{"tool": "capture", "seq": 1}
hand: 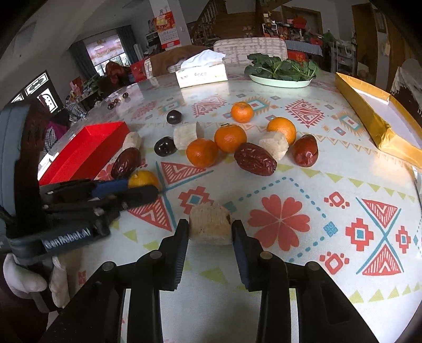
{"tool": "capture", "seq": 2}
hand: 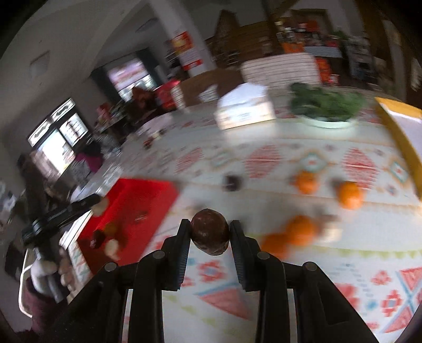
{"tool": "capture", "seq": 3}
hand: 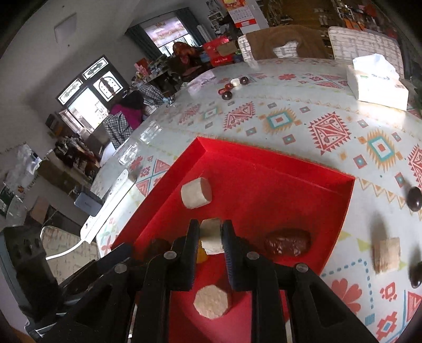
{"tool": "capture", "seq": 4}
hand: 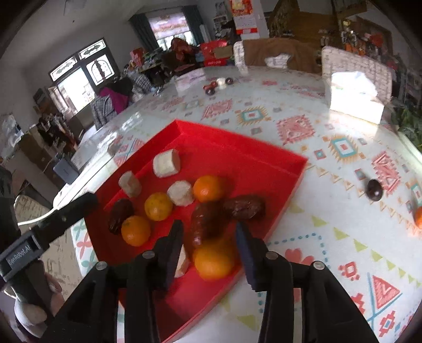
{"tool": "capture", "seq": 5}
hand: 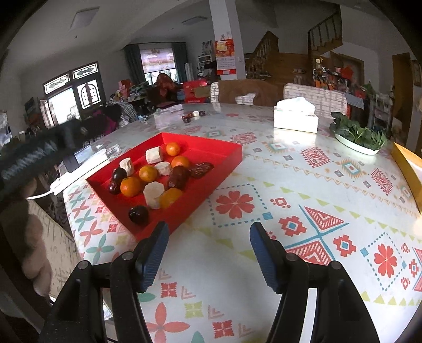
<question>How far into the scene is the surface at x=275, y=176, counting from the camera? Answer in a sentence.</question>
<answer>I'd estimate 25.6 cm.</answer>
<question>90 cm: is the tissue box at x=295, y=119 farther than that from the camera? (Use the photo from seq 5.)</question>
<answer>no</answer>
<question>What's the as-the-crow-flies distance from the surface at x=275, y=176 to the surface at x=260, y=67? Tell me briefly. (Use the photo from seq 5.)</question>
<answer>Best guess: 404.6 cm.</answer>
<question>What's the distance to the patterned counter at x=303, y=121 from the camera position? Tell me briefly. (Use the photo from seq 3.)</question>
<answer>About 21.8 cm from the camera.</answer>
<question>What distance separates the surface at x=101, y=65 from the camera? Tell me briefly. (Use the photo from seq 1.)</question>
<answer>351.3 cm or so.</answer>
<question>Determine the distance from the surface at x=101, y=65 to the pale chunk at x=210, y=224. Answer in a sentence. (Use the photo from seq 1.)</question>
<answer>The distance is about 640.5 cm.</answer>
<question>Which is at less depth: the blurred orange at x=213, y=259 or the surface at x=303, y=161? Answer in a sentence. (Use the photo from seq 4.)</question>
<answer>The nearer one is the blurred orange at x=213, y=259.</answer>
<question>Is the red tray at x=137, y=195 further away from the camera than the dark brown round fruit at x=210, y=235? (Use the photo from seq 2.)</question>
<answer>yes</answer>
